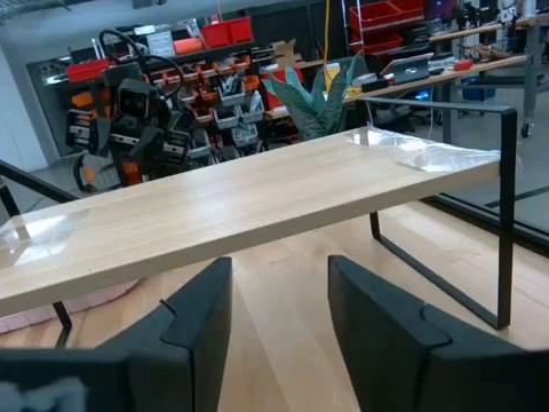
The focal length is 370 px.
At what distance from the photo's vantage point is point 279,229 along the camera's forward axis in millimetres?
236

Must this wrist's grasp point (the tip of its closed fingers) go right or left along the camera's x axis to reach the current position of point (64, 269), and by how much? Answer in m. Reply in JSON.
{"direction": "left", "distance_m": 0.139}

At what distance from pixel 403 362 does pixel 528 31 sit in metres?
3.90

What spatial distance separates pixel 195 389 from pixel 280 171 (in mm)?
278

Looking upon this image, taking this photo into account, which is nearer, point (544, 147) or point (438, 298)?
point (438, 298)

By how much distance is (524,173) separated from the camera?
2468mm

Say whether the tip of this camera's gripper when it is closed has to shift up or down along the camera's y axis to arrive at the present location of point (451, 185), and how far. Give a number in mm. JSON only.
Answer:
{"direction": "up", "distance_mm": 32}

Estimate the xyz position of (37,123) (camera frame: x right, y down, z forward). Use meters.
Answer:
(-2.695, -0.943, 3.961)

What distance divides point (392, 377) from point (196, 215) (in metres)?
0.22

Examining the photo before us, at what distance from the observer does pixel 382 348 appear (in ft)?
0.24

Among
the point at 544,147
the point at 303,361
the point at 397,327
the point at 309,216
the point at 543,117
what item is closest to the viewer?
the point at 397,327

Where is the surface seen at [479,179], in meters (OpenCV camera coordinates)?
(0.139, -0.018, 0.264)

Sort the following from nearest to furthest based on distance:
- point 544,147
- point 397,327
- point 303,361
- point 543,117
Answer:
point 397,327
point 303,361
point 544,147
point 543,117

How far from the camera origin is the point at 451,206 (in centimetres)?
51.1

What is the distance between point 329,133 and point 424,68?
7.504 feet

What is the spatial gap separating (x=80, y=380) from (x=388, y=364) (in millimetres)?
57

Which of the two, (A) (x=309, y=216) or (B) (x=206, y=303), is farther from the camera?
(A) (x=309, y=216)

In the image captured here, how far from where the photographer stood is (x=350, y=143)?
0.37m

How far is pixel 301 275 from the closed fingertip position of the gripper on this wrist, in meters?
0.31

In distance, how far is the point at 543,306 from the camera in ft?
1.06

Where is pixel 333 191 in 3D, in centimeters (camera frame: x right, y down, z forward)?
(4.1, -1.0, 26.5)

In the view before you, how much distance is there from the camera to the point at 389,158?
0.31 m

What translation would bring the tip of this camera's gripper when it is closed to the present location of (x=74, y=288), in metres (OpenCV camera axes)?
(-0.124, 0.032, 0.107)

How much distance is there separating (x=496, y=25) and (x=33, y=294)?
149.45 inches

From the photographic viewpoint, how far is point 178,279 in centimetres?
45.7

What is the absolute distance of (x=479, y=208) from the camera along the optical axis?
47.4cm

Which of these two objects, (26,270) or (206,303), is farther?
(26,270)
